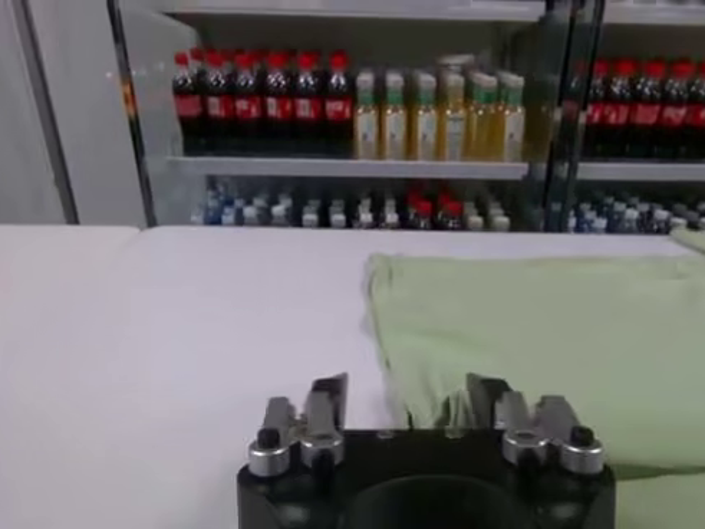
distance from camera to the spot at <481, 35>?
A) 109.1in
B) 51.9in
B)
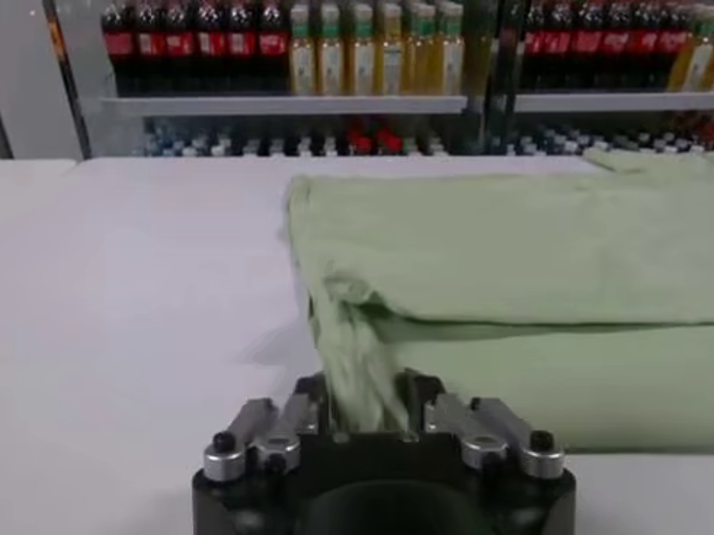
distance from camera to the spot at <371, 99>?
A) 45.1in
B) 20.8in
A)
